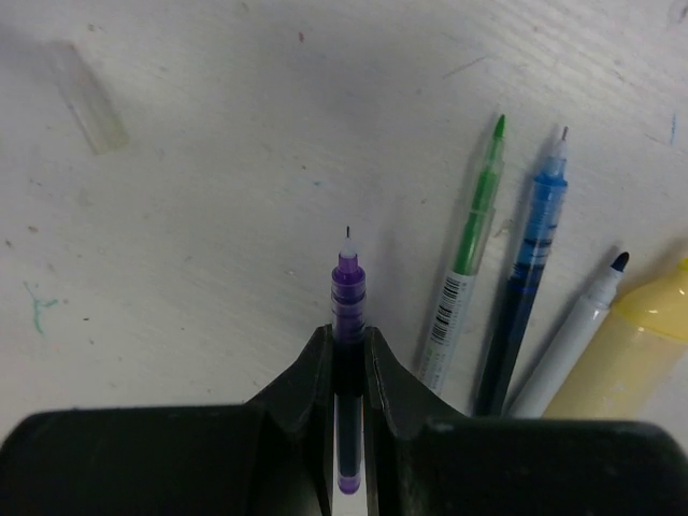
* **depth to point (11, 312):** 180 millimetres.
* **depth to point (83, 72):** 129 millimetres.
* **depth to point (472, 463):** 31 millimetres.
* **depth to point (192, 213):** 144 millimetres.
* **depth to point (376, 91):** 117 millimetres.
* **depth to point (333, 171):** 129 millimetres.
